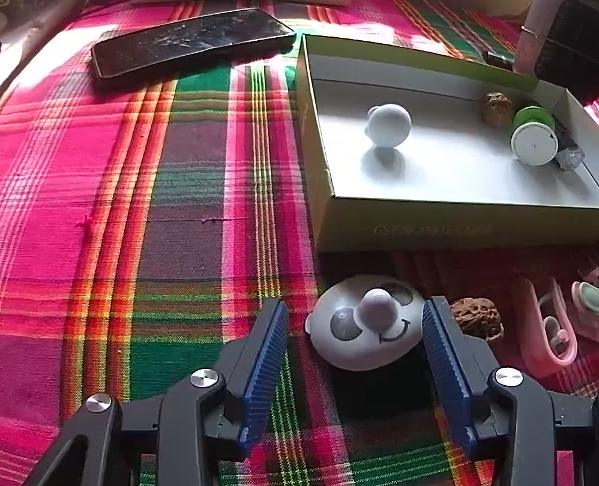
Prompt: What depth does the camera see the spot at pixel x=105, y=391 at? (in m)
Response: Close to 0.117 m.

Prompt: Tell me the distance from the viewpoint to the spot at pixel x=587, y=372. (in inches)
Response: Roughly 5.3 in from the viewpoint.

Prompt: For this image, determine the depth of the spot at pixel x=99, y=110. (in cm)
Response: Somewhere near 20.2 cm.

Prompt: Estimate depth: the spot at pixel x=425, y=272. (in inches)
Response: Roughly 6.4 in from the viewpoint.

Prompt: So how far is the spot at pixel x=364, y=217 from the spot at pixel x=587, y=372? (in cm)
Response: Best guess: 14.0 cm.

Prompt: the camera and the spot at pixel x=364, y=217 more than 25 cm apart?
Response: no

